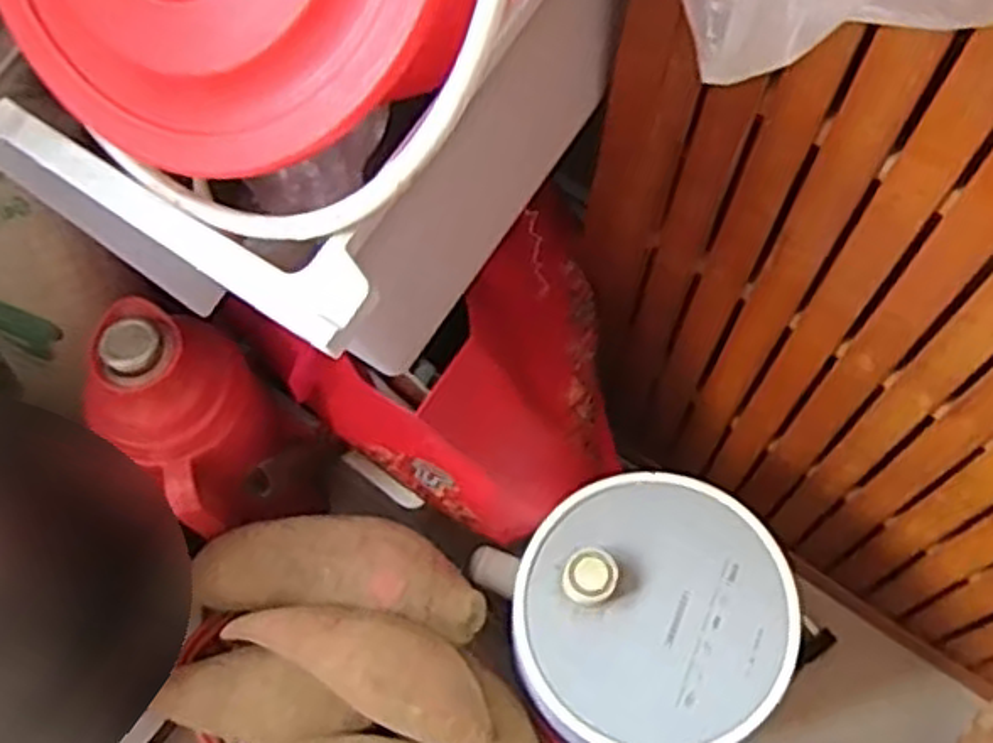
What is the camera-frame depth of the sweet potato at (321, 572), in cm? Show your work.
Edge pixels: (194, 559), (486, 602)
True span across the view: about 23.4 cm
Span in pixels = sqrt((486 - 194)^2 + (602 - 559)^2) = 295 px
Focal length: about 960 px
Distance from the camera = focal length * true span / span in pixels = 960 * 23.4 / 295 = 76.1 cm
